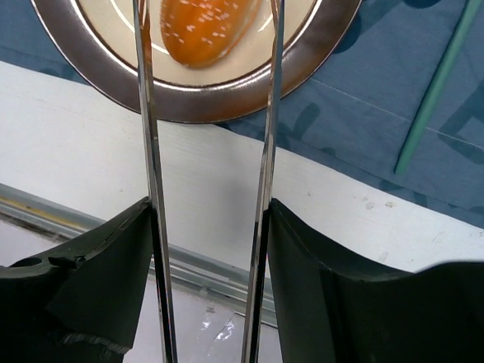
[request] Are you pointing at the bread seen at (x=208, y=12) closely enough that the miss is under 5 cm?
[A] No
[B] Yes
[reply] [B] Yes
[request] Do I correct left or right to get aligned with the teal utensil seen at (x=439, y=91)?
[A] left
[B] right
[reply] [B] right
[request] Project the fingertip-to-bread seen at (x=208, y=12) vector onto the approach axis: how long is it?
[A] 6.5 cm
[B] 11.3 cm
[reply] [B] 11.3 cm
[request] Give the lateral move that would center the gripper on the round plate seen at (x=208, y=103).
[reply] Left 0.6 cm.
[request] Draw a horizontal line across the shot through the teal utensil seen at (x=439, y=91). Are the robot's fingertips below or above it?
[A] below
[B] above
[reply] [A] below
